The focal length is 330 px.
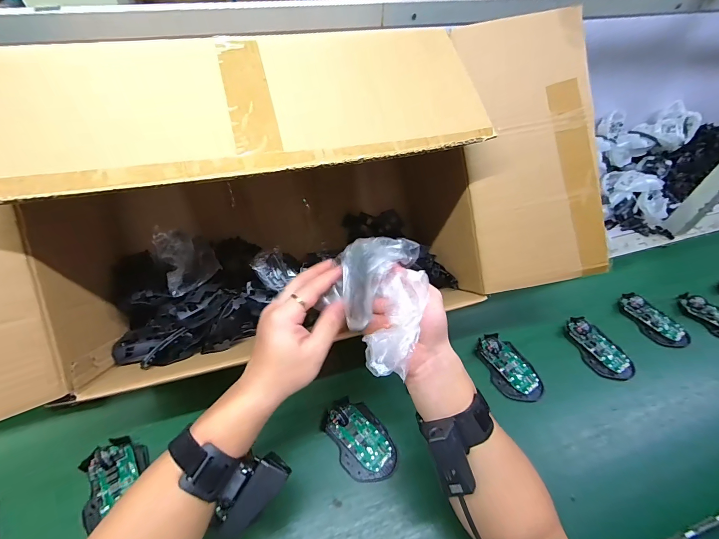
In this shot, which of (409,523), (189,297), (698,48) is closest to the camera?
(409,523)

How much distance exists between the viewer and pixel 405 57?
42.2 cm

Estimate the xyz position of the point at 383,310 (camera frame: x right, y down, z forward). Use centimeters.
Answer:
(2.4, 4.2, 33.4)

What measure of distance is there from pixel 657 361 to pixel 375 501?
0.502 metres

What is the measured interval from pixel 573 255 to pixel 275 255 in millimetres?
423

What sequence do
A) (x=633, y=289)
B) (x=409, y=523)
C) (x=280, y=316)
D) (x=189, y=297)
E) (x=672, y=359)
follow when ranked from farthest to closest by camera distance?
(x=633, y=289), (x=672, y=359), (x=189, y=297), (x=409, y=523), (x=280, y=316)

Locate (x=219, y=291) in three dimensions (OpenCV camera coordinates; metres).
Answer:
(-0.198, 0.032, 0.465)

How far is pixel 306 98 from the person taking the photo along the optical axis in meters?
0.441

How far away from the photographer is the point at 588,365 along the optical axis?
0.539 metres

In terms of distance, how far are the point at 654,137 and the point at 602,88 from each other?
0.974ft

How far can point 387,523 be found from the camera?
402mm

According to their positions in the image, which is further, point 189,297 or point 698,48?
point 698,48

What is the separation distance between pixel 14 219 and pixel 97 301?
5.69 inches

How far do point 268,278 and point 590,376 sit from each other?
0.536 meters

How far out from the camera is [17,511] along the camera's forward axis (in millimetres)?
403

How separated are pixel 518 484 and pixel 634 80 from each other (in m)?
1.103

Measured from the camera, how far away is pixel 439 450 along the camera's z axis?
0.968 feet

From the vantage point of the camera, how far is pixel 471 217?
443 millimetres

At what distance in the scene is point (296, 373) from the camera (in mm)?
314

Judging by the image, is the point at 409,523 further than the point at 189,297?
No

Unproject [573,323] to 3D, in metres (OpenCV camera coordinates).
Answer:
(0.373, 0.095, 0.573)

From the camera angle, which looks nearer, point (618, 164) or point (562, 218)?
point (562, 218)

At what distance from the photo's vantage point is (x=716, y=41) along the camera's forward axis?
27.01 inches
